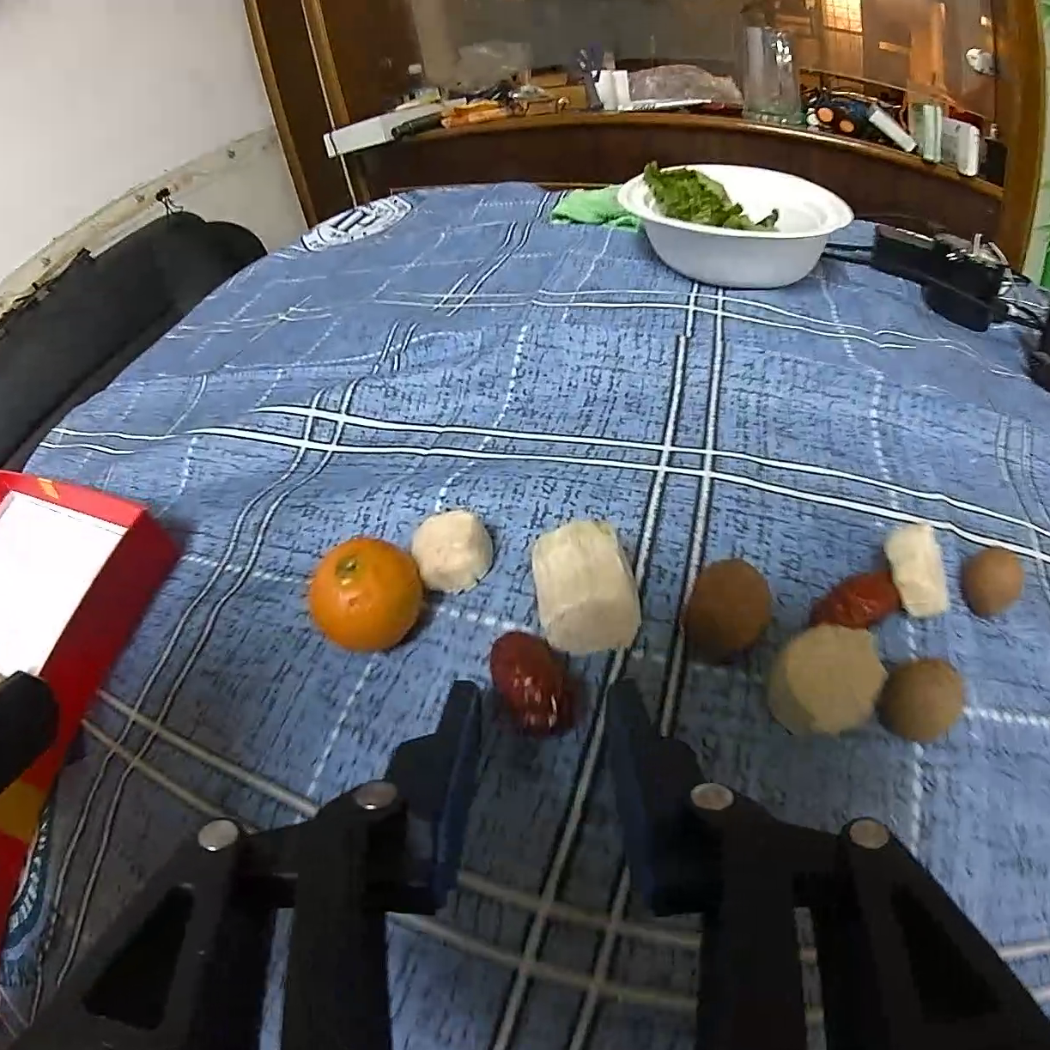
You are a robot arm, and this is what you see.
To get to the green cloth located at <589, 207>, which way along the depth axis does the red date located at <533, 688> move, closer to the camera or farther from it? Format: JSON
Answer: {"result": "farther"}
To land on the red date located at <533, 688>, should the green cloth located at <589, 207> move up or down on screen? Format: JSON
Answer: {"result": "down"}
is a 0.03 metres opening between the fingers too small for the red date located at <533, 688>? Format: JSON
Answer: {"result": false}
